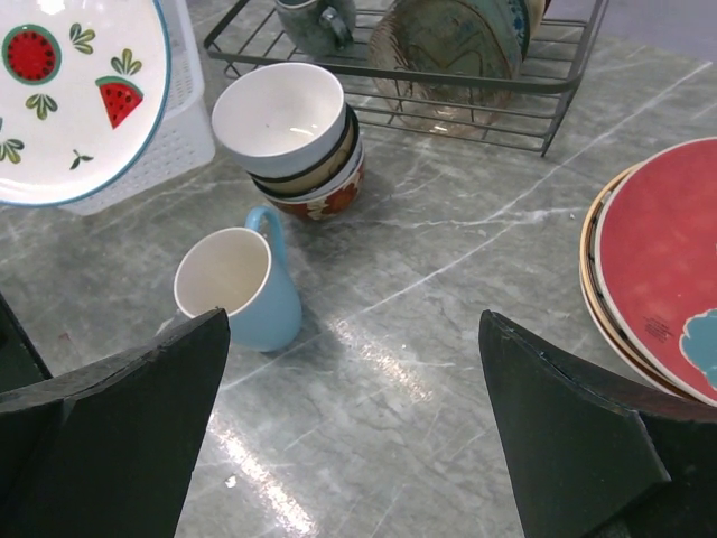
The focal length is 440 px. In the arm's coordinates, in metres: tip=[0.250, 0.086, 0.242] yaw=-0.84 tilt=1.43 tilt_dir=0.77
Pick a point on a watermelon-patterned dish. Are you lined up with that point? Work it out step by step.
Watermelon-patterned dish: at (83, 62)
Spot straight below the gripper: (427, 443)
Gap right in the image ≈ -0.216 m
Gap up in the image ≈ 0.234 m
Image right, in the arm's axes = (cos(yaw), sin(yaw)) = (cos(-0.84), sin(-0.84)) = (0.667, -0.745)
Image up, in the arm's axes = (-sin(yaw), cos(yaw)) = (0.745, 0.667)
Move = gap right × image right + gap up × image up = -0.216 × (0.667, -0.745) + 0.234 × (0.745, 0.667) = (0.030, 0.317) m
New position = tip + move = (0.250, 0.086) + (0.030, 0.317) = (0.280, 0.403) m
Length of the move = √(0.030² + 0.317²) = 0.318 m
Lined up (within 0.02 m)? 0.318 ≥ 0.02, so no
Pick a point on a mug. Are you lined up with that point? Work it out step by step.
Mug: at (230, 271)
Spot straight below the gripper: (427, 443)
Gap right in the image ≈ -0.155 m
Gap up in the image ≈ 0.134 m
Image right, in the arm's axes = (cos(yaw), sin(yaw)) = (cos(-0.84), sin(-0.84)) = (0.667, -0.745)
Image up, in the arm's axes = (-sin(yaw), cos(yaw)) = (0.745, 0.667)
Move = gap right × image right + gap up × image up = -0.155 × (0.667, -0.745) + 0.134 × (0.745, 0.667) = (-0.004, 0.205) m
New position = tip + move = (0.250, 0.086) + (-0.004, 0.205) = (0.246, 0.291) m
Length of the move = √((-0.004)² + 0.205²) = 0.205 m
Lined up (within 0.02 m)? 0.205 ≥ 0.02, so no
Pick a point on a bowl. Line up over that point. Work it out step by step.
Bowl: at (280, 118)
Spot straight below the gripper: (427, 443)
Gap right in the image ≈ -0.107 m
Gap up in the image ≈ 0.269 m
Image right, in the arm's axes = (cos(yaw), sin(yaw)) = (cos(-0.84), sin(-0.84)) = (0.667, -0.745)
Image up, in the arm's axes = (-sin(yaw), cos(yaw)) = (0.745, 0.667)
Move = gap right × image right + gap up × image up = -0.107 × (0.667, -0.745) + 0.269 × (0.745, 0.667) = (0.129, 0.259) m
New position = tip + move = (0.250, 0.086) + (0.129, 0.259) = (0.379, 0.345) m
Length of the move = √(0.129² + 0.259²) = 0.289 m
Already lined up (within 0.02 m)? 0.289 ≥ 0.02, so no
